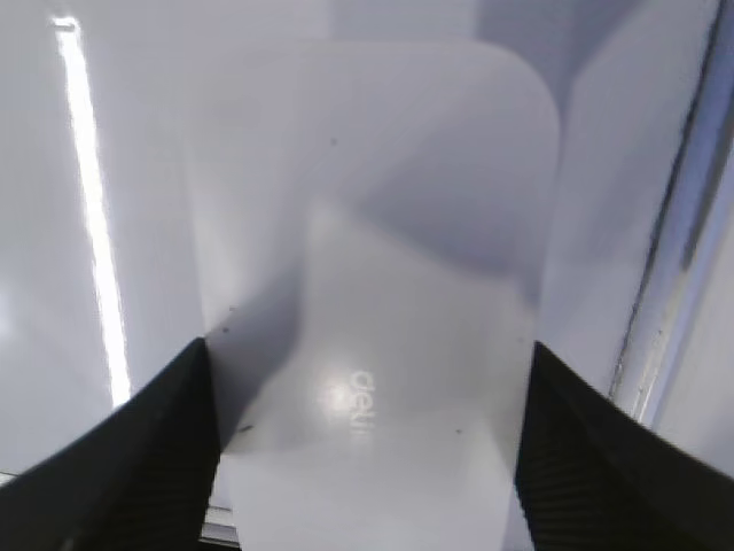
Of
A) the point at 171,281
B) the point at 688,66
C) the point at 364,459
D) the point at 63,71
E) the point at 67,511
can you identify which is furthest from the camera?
the point at 171,281

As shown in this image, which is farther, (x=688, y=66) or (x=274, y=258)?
(x=688, y=66)

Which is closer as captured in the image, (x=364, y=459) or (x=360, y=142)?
(x=360, y=142)

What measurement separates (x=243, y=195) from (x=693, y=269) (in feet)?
0.55

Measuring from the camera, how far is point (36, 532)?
60mm

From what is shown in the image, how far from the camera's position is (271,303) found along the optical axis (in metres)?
0.10

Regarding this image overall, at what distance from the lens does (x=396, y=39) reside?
0.577ft

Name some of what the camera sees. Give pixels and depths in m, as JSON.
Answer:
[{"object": "eraser", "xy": [391, 230], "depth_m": 0.095}]

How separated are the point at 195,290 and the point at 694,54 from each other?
0.19 meters

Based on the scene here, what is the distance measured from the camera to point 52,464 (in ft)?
0.25

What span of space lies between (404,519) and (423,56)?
0.09 m

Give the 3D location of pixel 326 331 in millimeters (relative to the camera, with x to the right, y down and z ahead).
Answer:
(-8, 14, 103)

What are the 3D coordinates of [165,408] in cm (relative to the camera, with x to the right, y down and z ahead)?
(-3.2, 2.4, 8.9)

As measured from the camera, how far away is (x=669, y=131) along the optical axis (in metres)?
0.18

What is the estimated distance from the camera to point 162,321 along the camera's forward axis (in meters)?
0.23

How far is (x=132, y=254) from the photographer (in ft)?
0.72

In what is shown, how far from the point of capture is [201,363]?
104 millimetres

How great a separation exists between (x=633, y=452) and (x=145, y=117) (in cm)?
18.1
